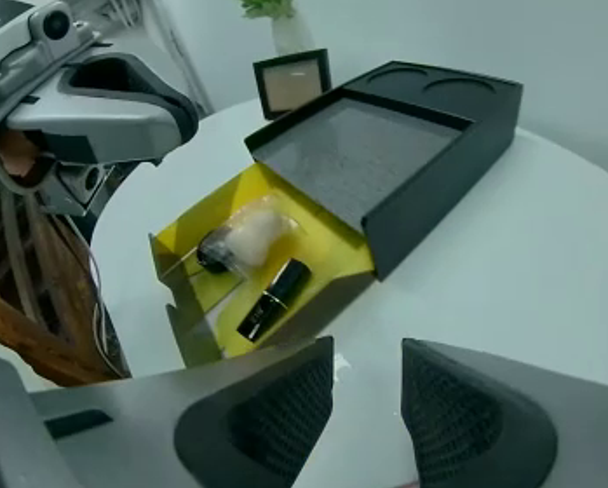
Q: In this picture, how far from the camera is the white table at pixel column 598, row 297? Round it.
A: 5 in
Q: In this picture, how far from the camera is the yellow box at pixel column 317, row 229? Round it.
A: 11 in
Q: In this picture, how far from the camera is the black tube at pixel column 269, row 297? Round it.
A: 9 in
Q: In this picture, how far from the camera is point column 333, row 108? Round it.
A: 12 in
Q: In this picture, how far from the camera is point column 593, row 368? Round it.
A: 4 in
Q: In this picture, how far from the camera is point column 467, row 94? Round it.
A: 8 in
